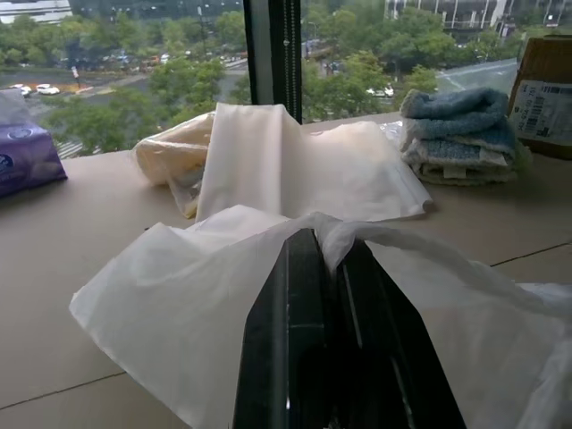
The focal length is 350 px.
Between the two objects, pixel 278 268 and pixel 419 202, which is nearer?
pixel 278 268

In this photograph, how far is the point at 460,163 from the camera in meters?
0.37

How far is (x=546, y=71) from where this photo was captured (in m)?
0.42

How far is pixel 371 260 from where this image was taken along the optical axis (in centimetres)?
7.4

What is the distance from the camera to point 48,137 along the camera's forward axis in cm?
40.7

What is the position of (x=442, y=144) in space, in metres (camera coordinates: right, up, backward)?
(0.171, 0.077, -0.384)

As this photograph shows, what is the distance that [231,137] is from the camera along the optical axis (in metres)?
0.39

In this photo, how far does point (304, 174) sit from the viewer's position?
39.0cm

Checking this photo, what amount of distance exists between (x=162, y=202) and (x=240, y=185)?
0.10 meters

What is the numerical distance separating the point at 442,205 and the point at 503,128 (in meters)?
0.11

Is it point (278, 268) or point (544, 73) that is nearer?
point (278, 268)

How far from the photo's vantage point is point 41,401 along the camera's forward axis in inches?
7.52

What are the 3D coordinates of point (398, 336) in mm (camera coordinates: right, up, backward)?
(19, -21, -60)

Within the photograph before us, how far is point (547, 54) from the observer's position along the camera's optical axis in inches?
16.41

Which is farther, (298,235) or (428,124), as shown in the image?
(428,124)

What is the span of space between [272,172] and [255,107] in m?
0.11

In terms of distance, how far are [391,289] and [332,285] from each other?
0.038 ft

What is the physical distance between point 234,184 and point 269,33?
462 mm

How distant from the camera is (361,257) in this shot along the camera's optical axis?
75mm

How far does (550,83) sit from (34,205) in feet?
2.06

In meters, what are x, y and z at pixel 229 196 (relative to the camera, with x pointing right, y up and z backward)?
(-0.055, 0.018, -0.342)
